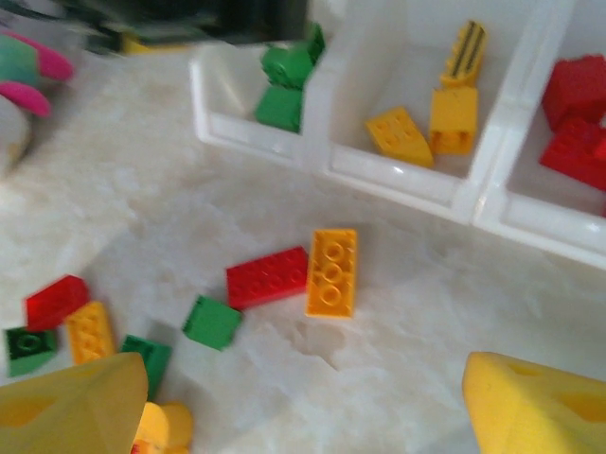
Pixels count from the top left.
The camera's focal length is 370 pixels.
Prompt: Find the gripper displacement, left-right and up-down in the camera view, that aligns it with the white translucent three-compartment plastic tray at [388, 51].
Response: 2.9 in to the right, 2.9 in up

